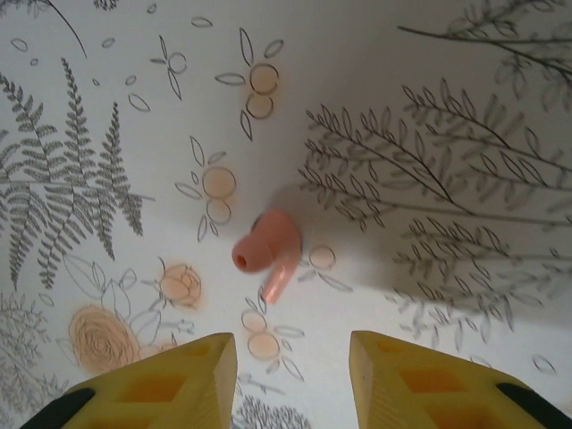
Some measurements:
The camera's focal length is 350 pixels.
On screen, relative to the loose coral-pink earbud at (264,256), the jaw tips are lower.
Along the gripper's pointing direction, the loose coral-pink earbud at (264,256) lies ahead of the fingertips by 1.8 centimeters.
